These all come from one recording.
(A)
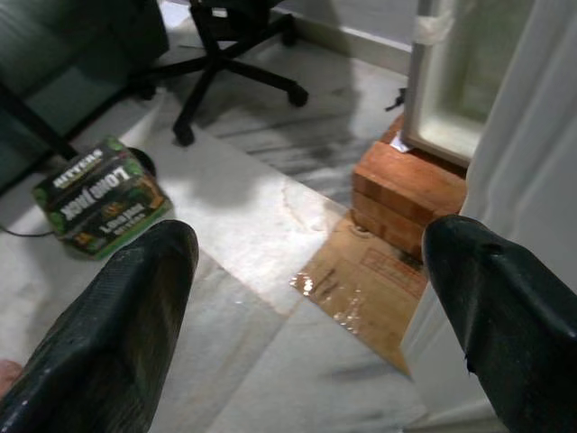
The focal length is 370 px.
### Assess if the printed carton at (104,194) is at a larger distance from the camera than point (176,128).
No.

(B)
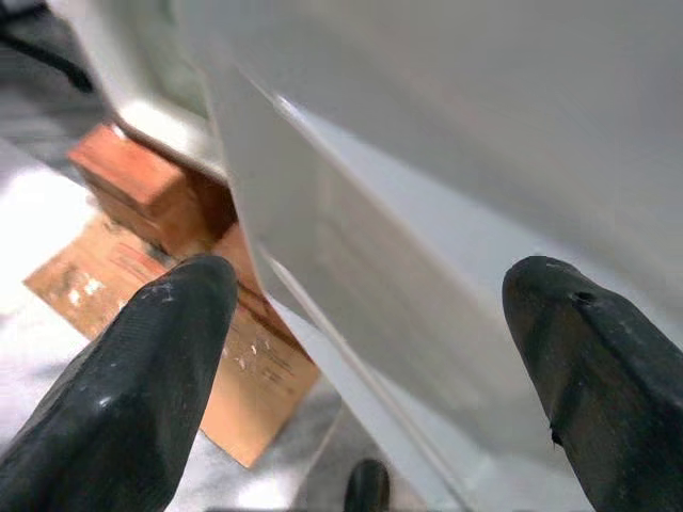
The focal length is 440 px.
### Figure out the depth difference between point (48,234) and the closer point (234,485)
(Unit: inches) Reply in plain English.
The difference in camera distance, point (48,234) minus point (234,485), is 8.5 inches.

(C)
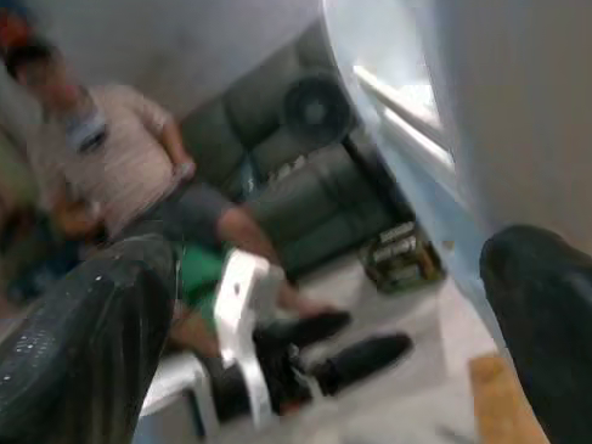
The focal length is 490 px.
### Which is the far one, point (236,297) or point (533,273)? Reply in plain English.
Looking at point (236,297) and point (533,273), the one further back is point (236,297).

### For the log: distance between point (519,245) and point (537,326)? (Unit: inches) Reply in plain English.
distance from point (519,245) to point (537,326) is roughly 0.6 inches

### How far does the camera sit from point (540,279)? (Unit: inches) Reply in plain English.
The camera sees point (540,279) at a depth of 3.0 inches.

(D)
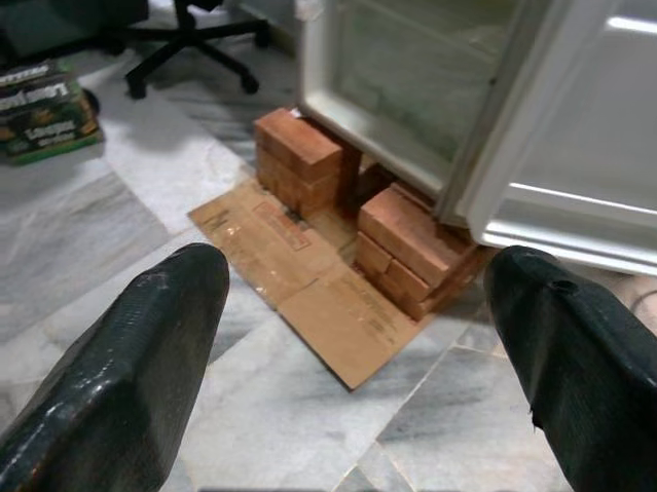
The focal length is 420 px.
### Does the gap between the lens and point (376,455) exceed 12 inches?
Yes.

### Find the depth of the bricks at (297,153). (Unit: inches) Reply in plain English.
The distance between the camera and the bricks at (297,153) comes out to 36.2 inches.

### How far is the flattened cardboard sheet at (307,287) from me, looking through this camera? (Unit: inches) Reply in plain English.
The estimated depth of the flattened cardboard sheet at (307,287) from the camera is 36.6 inches.

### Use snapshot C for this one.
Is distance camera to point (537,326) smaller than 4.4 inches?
Yes.

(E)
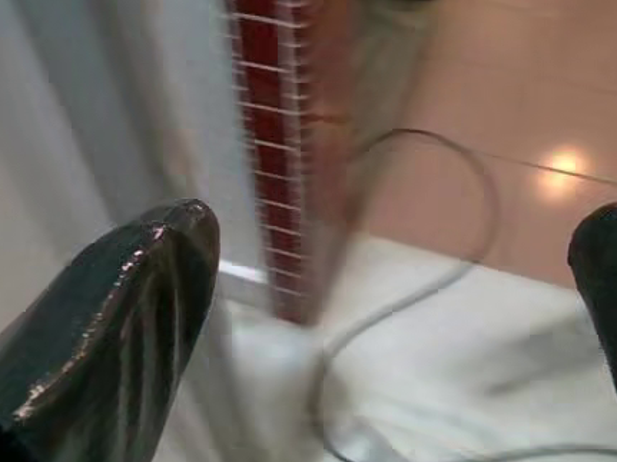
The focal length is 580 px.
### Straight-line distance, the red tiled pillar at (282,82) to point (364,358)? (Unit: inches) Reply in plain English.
The estimated distance from point (364,358) to the red tiled pillar at (282,82) is 19.8 inches.

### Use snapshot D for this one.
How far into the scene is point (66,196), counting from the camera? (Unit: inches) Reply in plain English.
Along the camera's viewing axis, point (66,196) is 41.5 inches out.

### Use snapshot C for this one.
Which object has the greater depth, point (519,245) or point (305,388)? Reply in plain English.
Comparing how far point (519,245) and point (305,388) are from the camera, the farther is point (305,388).

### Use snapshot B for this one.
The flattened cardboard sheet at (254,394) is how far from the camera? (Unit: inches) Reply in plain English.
The distance between the camera and the flattened cardboard sheet at (254,394) comes out to 30.2 inches.

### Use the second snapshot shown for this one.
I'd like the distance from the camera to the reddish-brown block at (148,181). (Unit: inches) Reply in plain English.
In camera coordinates, the reddish-brown block at (148,181) has a depth of 29.7 inches.

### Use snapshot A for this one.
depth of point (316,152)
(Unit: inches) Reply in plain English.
From where the picture was taken, point (316,152) is about 39.2 inches away.

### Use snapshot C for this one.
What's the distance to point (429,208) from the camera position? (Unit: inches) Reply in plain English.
Relative to the camera, point (429,208) sits at a depth of 15.5 inches.

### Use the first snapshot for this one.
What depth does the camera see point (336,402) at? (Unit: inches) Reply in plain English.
As far as I can tell, point (336,402) is 27.1 inches from the camera.

